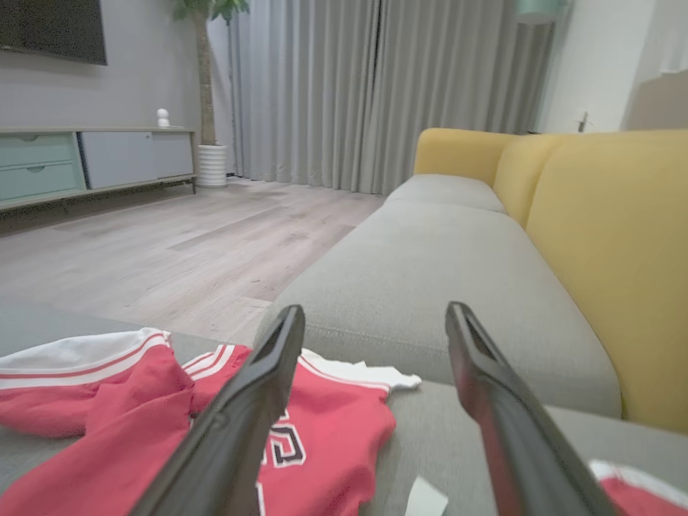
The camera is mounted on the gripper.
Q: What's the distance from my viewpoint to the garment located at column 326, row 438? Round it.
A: About 10 inches.
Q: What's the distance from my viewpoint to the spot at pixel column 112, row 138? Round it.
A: About 87 inches.
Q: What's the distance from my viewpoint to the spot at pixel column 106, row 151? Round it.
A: About 86 inches.
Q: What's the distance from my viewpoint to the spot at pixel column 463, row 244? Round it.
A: About 34 inches.
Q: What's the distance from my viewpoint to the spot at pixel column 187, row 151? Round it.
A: About 112 inches.
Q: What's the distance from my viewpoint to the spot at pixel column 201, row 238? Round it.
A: About 76 inches.
